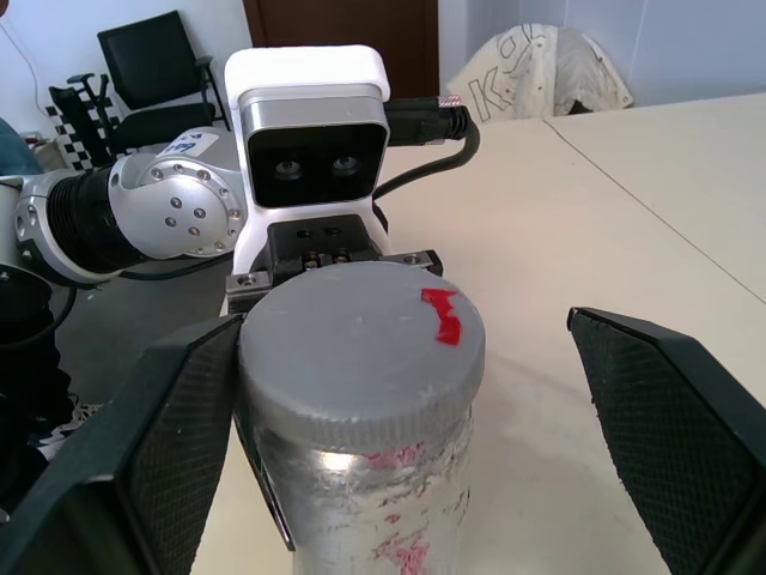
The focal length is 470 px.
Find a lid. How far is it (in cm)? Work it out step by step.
Location: (363, 353)
Endpoints: (239, 357), (484, 357)
Span in pixels = 484 - 239 = 245 px
Physical span ≈ 4.4 cm
Distance = focal length * physical span / span in pixels = 470 * 4.4 / 245 = 8.4 cm
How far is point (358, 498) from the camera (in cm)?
8.3
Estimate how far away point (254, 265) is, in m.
0.166
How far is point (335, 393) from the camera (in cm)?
7.7
